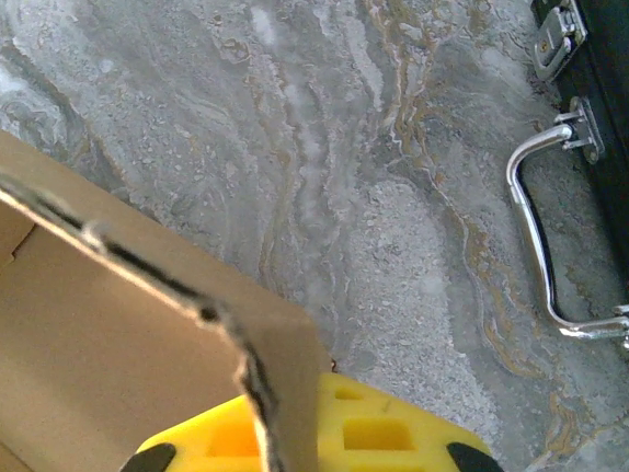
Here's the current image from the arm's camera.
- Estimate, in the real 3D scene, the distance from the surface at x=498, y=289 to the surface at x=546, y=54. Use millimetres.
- 126 mm
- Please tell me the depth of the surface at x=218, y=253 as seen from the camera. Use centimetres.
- 25.3 cm
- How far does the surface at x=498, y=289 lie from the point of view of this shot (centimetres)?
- 22.8 cm
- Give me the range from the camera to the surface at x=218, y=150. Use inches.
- 10.6 in
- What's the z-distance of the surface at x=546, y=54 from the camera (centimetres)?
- 22.3 cm
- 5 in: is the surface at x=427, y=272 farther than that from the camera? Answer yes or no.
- yes
